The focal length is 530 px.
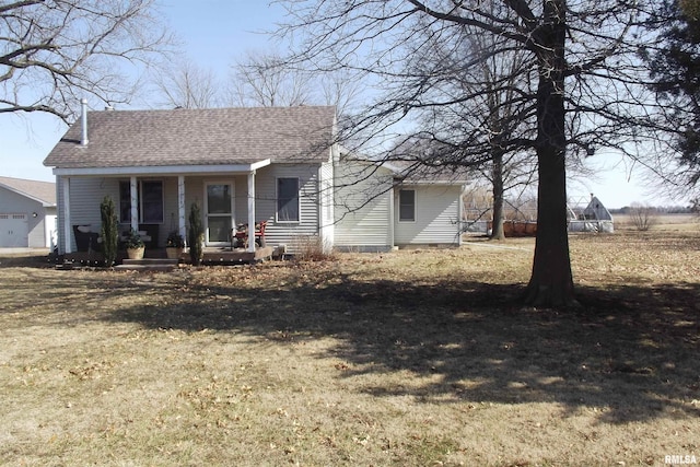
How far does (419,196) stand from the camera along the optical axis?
22.4m

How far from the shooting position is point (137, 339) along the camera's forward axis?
750 cm

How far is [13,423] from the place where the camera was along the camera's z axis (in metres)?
4.59

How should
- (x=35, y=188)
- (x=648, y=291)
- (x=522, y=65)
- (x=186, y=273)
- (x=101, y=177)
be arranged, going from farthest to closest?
(x=35, y=188)
(x=101, y=177)
(x=186, y=273)
(x=648, y=291)
(x=522, y=65)

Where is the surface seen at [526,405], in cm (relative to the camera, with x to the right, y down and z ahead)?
(164, 159, 489)

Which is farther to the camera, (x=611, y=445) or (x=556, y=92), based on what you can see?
(x=556, y=92)

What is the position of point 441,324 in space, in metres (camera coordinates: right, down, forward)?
(1.43, 1.42, 8.24)

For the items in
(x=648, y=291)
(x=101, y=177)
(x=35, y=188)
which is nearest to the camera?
(x=648, y=291)

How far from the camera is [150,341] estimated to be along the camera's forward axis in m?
7.39

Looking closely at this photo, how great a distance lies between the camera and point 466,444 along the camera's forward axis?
4094mm

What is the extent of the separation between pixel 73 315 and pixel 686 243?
2597 centimetres

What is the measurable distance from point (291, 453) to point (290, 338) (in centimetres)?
357

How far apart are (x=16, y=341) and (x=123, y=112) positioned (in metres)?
14.6

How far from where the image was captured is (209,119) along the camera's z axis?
19.4 metres

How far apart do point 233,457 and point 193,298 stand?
7.25 meters

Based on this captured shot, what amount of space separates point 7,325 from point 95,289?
348 centimetres

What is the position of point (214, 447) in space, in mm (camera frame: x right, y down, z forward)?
(-1053, 1671, 4105)

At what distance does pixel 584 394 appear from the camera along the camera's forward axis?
5.16 m

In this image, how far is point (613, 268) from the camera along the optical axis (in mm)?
14586

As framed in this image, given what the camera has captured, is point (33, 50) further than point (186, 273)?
Yes

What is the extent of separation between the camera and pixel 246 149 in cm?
1731

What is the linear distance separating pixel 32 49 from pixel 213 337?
17.5 metres

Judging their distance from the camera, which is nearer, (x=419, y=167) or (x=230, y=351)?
(x=230, y=351)
